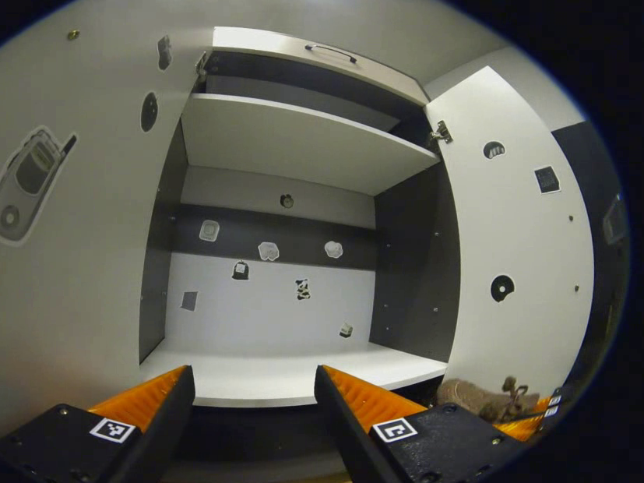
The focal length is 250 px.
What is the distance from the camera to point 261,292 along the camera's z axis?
0.491 m

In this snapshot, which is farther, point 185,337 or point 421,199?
point 421,199

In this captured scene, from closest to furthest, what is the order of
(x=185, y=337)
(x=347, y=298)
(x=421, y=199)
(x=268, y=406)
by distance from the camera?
(x=268, y=406), (x=185, y=337), (x=421, y=199), (x=347, y=298)

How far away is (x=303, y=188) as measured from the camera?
57.3cm

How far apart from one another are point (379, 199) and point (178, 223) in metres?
0.485

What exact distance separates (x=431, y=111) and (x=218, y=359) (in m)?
0.678

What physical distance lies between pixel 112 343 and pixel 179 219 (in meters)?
0.389

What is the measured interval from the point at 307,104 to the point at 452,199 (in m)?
0.379

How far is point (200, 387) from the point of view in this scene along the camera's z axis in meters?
0.214

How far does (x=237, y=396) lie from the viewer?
211 mm

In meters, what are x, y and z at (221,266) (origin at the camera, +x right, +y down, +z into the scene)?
(-0.200, 0.057, 0.466)

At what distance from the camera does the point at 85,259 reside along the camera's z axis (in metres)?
0.083

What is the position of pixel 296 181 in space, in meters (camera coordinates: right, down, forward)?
(-0.055, -0.159, 0.570)

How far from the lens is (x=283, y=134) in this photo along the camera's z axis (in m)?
0.394

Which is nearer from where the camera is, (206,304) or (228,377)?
(228,377)

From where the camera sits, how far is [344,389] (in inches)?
4.55

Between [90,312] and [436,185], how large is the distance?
534 mm

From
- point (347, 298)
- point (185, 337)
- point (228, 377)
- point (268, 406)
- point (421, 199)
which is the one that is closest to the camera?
point (268, 406)

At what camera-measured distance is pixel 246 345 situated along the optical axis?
460 millimetres

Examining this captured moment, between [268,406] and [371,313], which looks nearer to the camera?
[268,406]

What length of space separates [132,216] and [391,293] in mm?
518

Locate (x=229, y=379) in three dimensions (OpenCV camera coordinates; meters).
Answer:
(-0.108, 0.202, 0.257)

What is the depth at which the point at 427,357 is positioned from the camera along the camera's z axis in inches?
15.22
